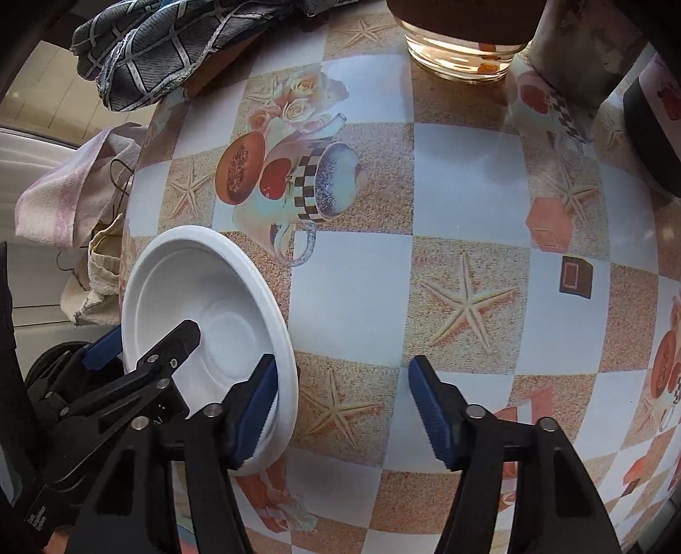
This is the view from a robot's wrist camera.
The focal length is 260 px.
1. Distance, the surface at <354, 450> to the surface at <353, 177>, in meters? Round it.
approx. 0.14 meters
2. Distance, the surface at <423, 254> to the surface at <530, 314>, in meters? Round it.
approx. 0.06 meters
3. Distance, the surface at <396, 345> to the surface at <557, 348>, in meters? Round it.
approx. 0.08 meters
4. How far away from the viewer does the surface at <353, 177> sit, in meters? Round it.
approx. 0.12 meters
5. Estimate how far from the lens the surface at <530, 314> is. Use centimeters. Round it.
approx. 10 centimeters
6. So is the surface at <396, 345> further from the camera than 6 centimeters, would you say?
yep
